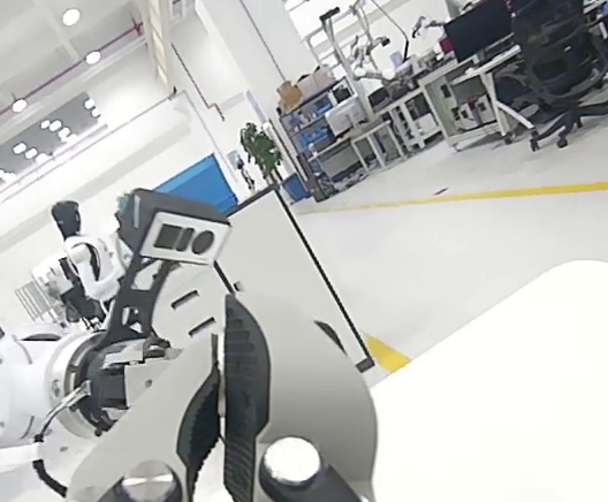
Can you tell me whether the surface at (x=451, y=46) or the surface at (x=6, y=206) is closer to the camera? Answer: The surface at (x=451, y=46), I think.
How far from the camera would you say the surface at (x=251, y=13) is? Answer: Estimated at 15.2 feet.
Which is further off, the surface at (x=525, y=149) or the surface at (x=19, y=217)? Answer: The surface at (x=19, y=217) is more distant.
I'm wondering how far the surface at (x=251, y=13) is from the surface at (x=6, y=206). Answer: I'd say 9.8 feet.
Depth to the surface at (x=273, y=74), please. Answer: Close to 15.5 feet.
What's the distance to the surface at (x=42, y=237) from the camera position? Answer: Close to 17.6 feet.
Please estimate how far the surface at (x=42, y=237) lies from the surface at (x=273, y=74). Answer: Around 9.1 feet.
